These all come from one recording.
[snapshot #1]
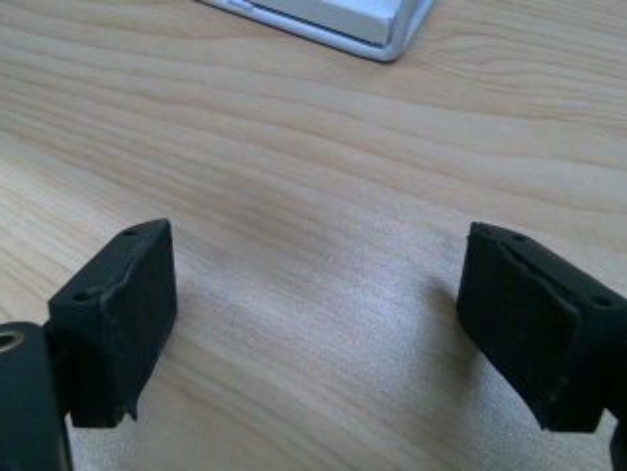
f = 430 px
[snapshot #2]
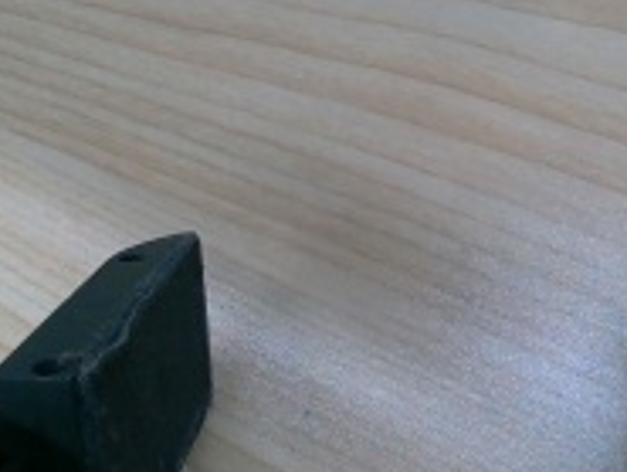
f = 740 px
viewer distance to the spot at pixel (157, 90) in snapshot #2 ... 13.6 cm.
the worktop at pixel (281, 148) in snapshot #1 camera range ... 12.8 cm.
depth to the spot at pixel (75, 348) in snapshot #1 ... 6.1 cm.
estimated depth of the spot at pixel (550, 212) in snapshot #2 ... 11.6 cm.
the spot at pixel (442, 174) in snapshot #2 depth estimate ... 12.2 cm.
